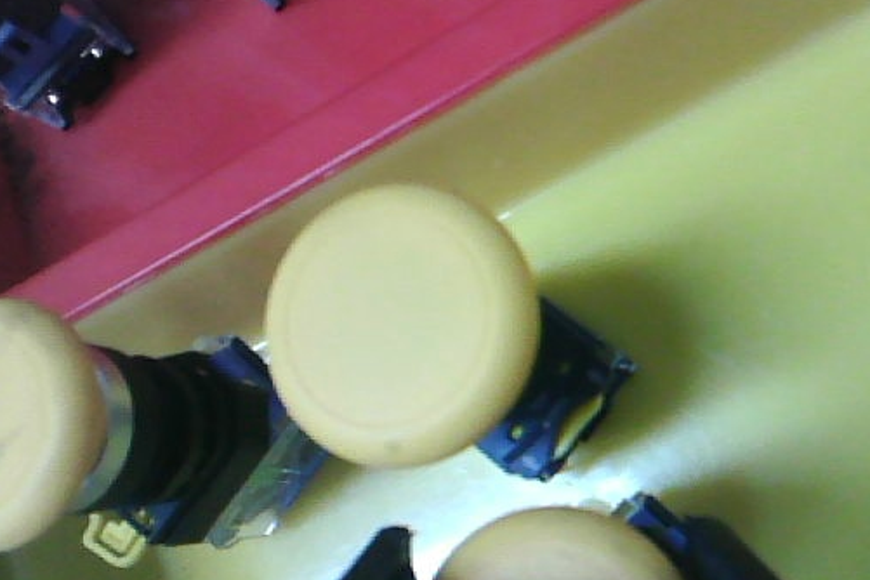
If the robot kept only the left half of the image, would the part of the glossy yellow tray at (811, 181) still be visible?
Answer:
No
For the shortest reach from an image edge to the glossy yellow tray at (811, 181), should the arm enter from the right or left edge?
Answer:
Right
